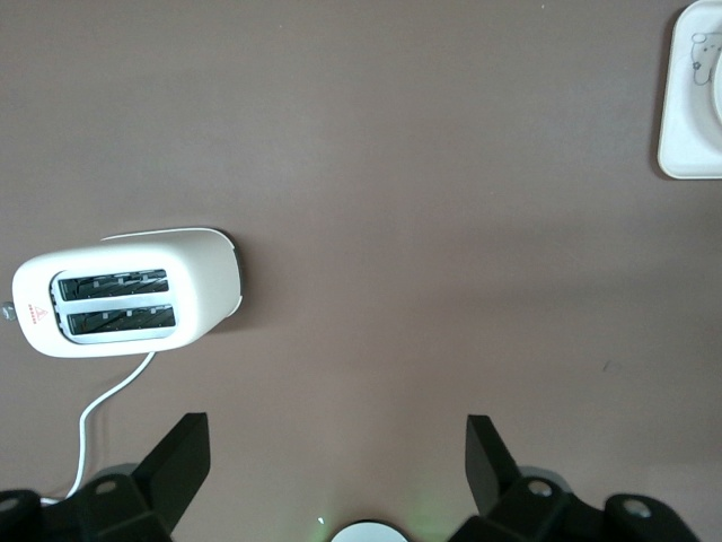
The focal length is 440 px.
i need the depth for the spot at (407, 326)
[m] A rough figure will do.
The spot at (407, 326) sits about 0.65 m away.
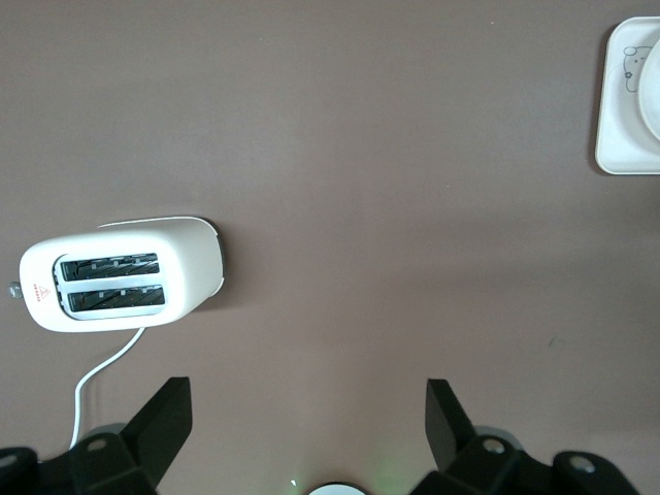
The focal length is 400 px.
i need the depth for the spot at (432, 24)
[m] A rough figure will do.
The spot at (432, 24) sits about 0.58 m away.
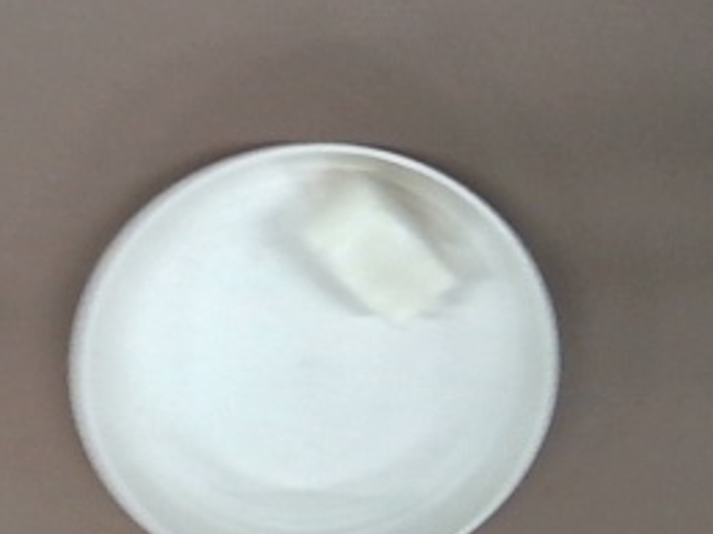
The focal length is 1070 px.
i need the depth for the spot at (188, 320)
[m] A rough figure will do.
The spot at (188, 320) sits about 0.45 m away.
